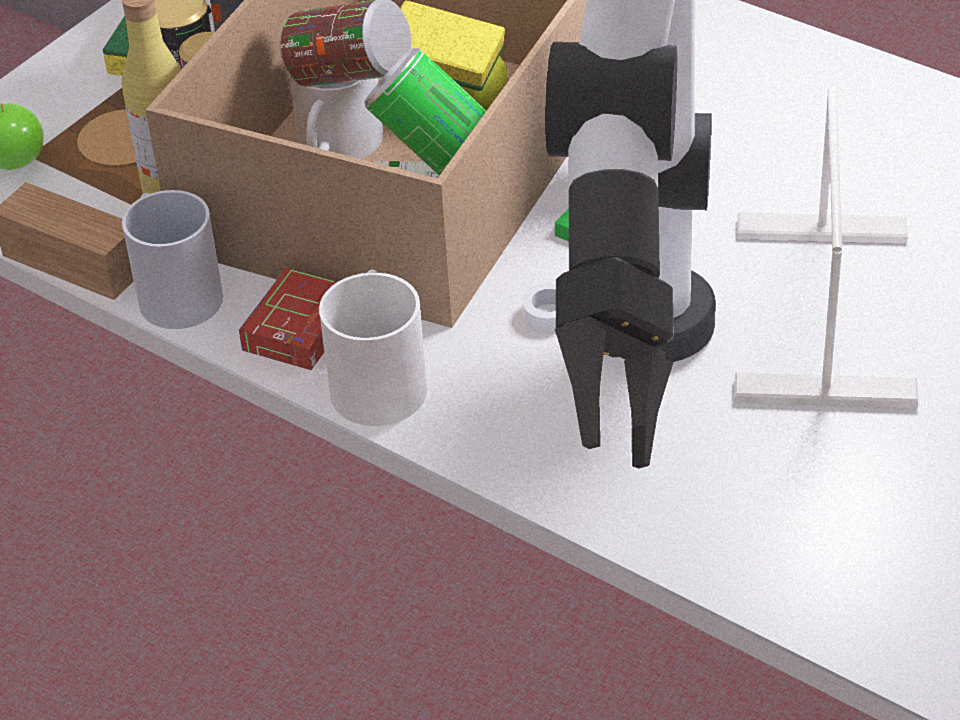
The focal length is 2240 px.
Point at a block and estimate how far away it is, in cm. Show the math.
Pixel: (65, 240)
Opposite edges: (54, 275), (82, 204)
Size in pixels = √((82 − 54)² + (275 − 204)²) = 76 px
Real size ≈ 7.3 cm
Depth = focal length × real size / size in pixels = 2240 × 7.3 / 76 = 215.2 cm
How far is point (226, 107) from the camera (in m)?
2.178
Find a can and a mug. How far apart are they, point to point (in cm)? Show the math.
Can: pixel (424, 109), depth ≈ 204.1 cm
Mug: pixel (375, 364), depth ≈ 192.7 cm
Difference in the image plane ≈ 23.6 cm
Depth difference = 204.1 − 192.7 = 11.4 cm
Total distance = √(difference in the image plane² + depth difference²) = √(23.6² + 11.4²) = 26.2 cm
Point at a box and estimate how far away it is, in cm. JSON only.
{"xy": [288, 320], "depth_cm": 204.3}
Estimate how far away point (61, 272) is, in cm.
213.4
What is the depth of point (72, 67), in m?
2.392
